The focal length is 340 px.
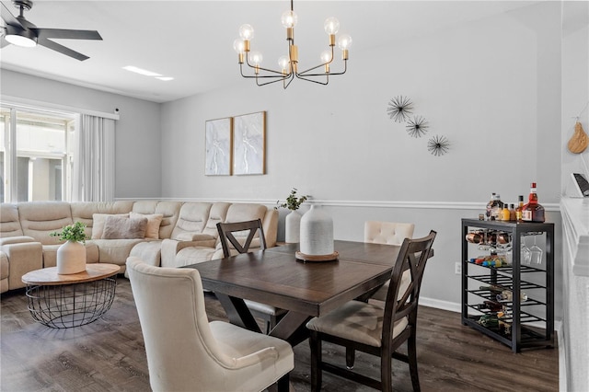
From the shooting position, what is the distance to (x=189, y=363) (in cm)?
116

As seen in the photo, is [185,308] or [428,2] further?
[428,2]

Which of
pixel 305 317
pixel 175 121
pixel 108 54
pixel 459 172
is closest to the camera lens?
pixel 305 317

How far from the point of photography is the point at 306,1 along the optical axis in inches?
107

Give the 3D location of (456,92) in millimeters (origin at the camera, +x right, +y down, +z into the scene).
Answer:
(1508, -967, 3176)

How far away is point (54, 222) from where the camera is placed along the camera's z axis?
448 centimetres

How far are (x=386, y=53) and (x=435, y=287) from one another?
7.96 feet

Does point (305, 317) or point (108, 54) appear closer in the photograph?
point (305, 317)

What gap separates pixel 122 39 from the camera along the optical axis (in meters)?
3.43

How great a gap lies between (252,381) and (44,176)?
5.01m

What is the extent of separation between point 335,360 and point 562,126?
2406mm

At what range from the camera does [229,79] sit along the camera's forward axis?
4707 mm

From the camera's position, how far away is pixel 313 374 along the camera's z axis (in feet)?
5.90

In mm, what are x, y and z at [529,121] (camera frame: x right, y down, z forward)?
(1954, -623, 2826)

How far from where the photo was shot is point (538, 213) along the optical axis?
246 cm

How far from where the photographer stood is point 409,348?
185 centimetres

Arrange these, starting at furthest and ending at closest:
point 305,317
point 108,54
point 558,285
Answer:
point 108,54 → point 558,285 → point 305,317

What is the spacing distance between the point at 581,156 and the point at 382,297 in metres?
1.70

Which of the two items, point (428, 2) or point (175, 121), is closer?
point (428, 2)

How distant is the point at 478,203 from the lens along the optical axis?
3047mm

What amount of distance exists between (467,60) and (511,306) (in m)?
2.15

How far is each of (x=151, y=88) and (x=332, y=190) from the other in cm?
326

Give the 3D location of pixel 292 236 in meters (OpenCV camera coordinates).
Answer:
(-0.03, 0.47, 3.87)
